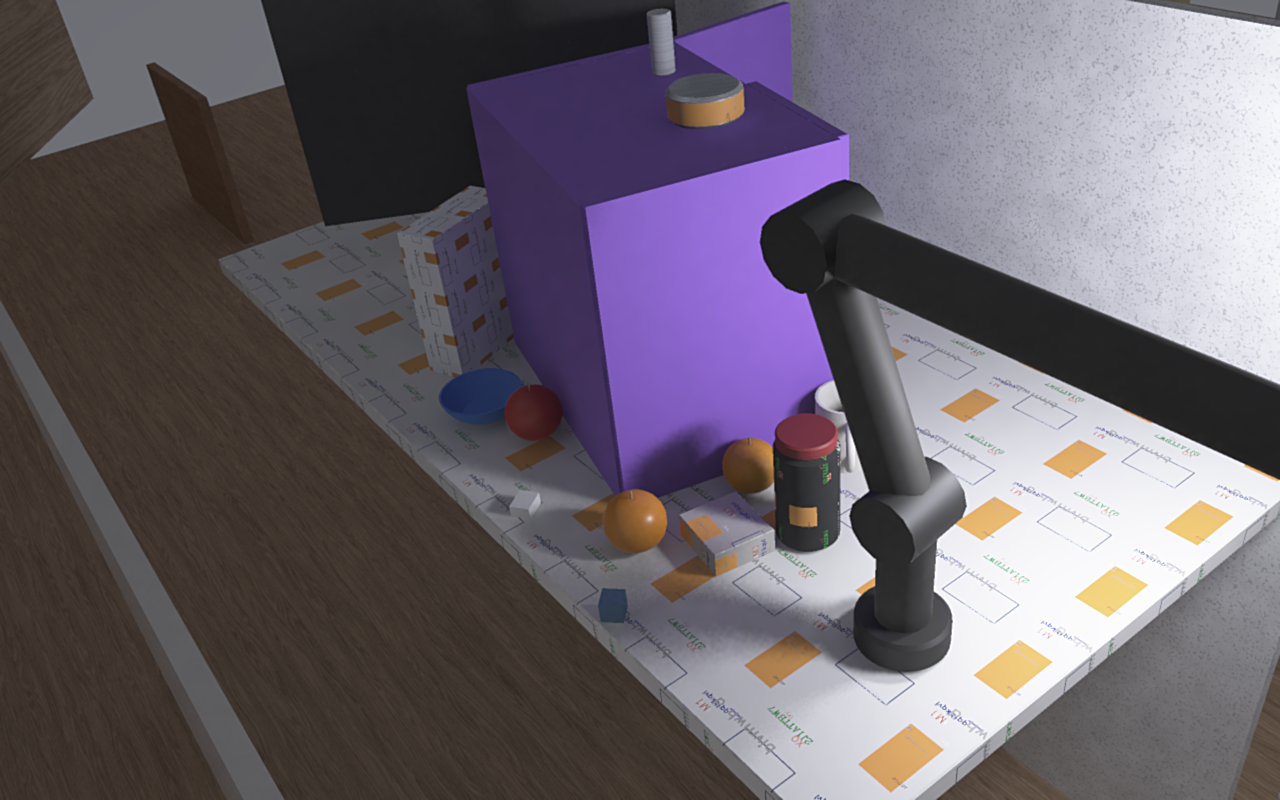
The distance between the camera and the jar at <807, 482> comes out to 1.13 m.
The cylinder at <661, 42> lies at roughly 1.34 m from the camera.
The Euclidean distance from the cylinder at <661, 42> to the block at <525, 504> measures 0.57 m.
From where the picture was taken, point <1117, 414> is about 1.33 m away.
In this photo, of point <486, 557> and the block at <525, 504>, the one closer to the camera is the block at <525, 504>.
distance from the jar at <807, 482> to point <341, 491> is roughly 1.83 m
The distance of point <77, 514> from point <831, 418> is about 2.21 m.
